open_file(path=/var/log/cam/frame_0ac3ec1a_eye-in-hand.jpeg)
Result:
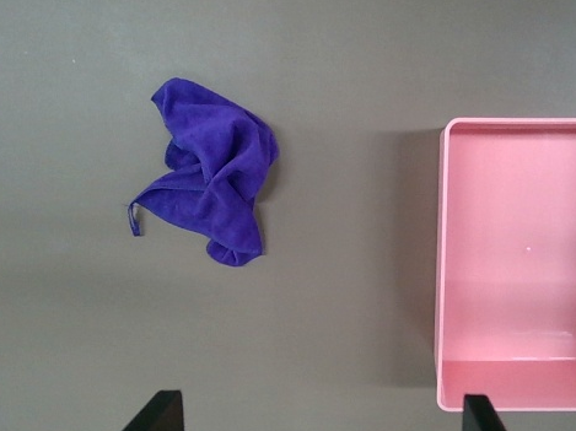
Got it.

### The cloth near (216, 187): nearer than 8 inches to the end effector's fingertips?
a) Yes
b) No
b

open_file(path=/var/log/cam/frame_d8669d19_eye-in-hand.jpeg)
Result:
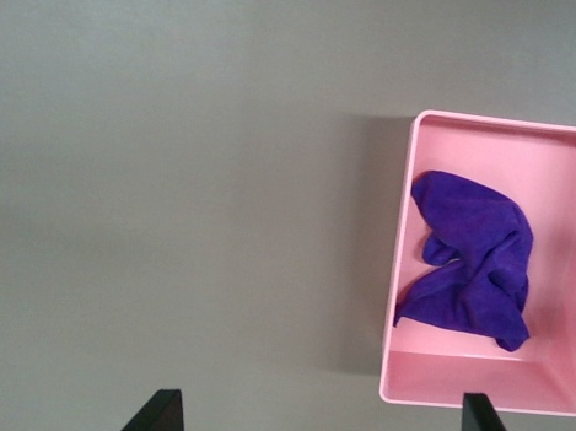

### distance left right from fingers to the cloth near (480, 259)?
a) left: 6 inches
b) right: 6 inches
b

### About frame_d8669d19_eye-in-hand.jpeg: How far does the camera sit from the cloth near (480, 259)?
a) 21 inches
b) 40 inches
a

